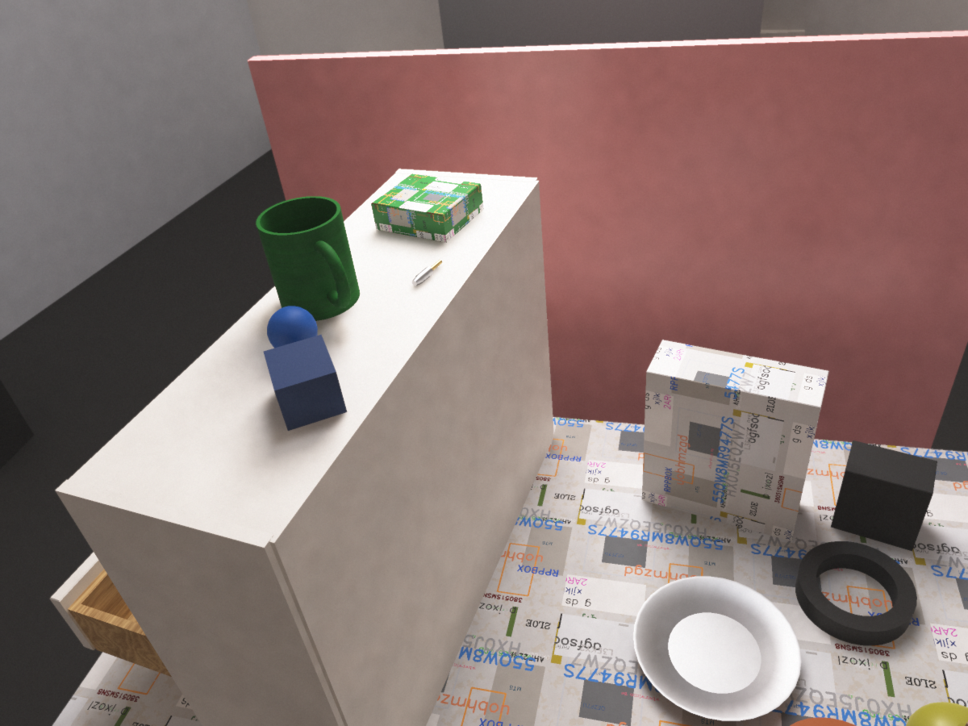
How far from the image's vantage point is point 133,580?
1.794 ft

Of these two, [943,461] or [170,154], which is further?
[170,154]

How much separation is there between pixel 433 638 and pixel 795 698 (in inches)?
13.57

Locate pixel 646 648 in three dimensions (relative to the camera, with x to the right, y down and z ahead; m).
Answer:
(0.161, 0.282, 0.761)

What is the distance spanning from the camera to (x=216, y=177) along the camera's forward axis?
3827mm

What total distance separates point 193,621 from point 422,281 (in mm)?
321

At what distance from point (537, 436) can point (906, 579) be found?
424 mm

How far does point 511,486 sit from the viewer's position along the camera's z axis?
883 millimetres

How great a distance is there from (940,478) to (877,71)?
1.579 feet

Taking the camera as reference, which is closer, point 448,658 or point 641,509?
point 448,658

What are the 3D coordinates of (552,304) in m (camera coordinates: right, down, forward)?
(0.106, -0.090, 1.175)

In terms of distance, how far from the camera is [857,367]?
1.117 m

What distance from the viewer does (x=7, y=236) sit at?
284.0cm

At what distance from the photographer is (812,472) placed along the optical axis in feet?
3.089

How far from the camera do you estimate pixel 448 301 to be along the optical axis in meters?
0.643

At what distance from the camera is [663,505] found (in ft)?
3.020

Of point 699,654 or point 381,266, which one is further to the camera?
point 699,654
